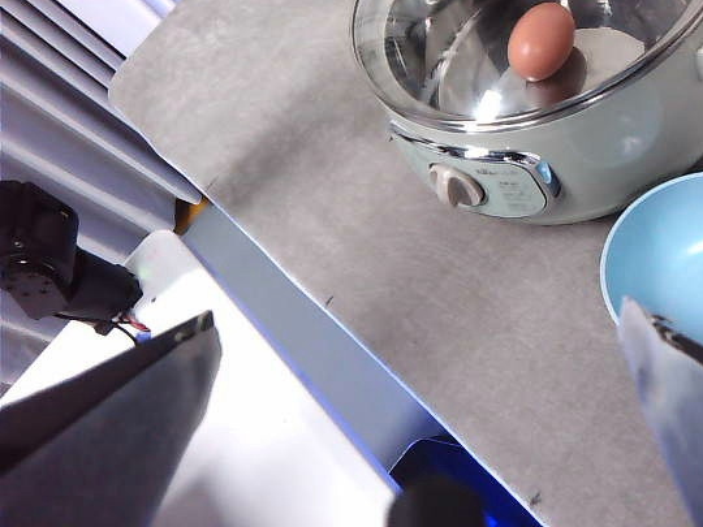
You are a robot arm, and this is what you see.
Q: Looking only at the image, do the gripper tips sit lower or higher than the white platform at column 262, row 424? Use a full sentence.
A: The gripper tips are higher in the image.
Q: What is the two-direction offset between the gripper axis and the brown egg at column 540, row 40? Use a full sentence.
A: Aligning the claw with the brown egg at column 540, row 40 in the gripper's own frame takes 0.078 m to the right and 0.037 m up.
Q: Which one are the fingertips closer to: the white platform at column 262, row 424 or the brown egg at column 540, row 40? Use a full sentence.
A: Measured against the white platform at column 262, row 424 and the brown egg at column 540, row 40, the gripper tips sit closer to the brown egg.
